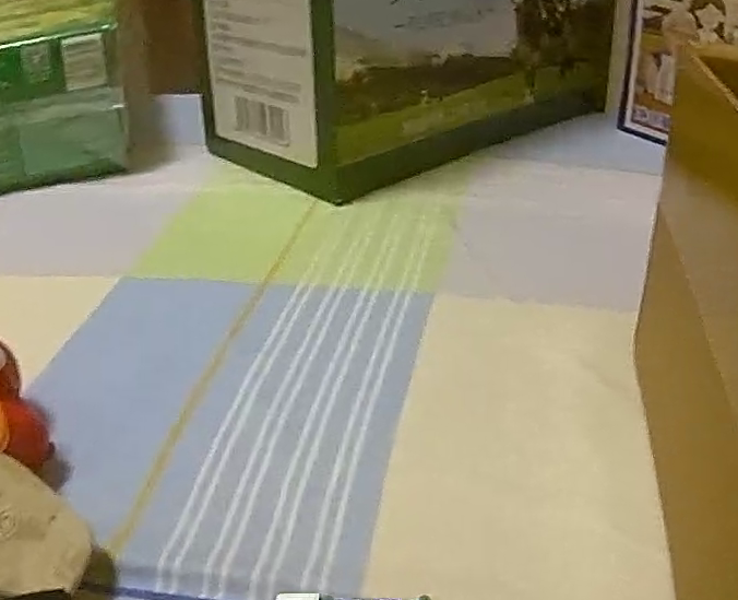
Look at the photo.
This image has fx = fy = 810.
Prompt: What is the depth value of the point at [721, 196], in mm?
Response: 199 mm

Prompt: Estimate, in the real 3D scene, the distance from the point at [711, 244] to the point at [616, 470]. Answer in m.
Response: 0.09 m

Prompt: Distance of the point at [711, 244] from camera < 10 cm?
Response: No

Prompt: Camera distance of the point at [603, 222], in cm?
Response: 42 cm

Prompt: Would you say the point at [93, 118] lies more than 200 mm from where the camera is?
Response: Yes

